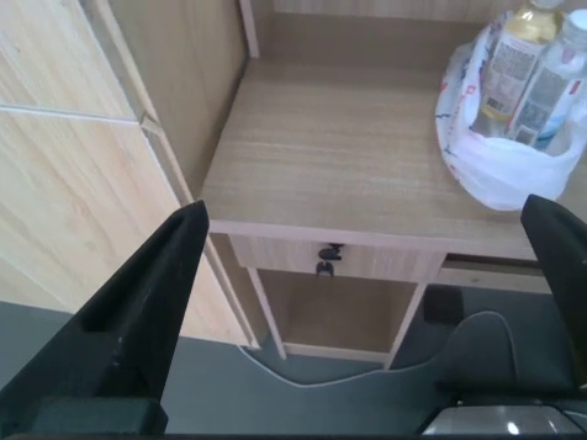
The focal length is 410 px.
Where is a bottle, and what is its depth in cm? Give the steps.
Position in the image: (567, 65)
Edges: (538, 65), (580, 91)
Span in pixels = √((580 - 538)² + (91 - 65)²) = 49 px
Actual span ≈ 5.2 cm
Distance from the camera = focal length · actual span / span in pixels = 410 · 5.2 / 49 = 43.5 cm
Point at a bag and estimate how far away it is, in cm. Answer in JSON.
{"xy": [504, 171], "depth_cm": 45.6}
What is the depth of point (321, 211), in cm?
50.6
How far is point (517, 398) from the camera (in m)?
1.070
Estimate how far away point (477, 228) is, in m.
0.493
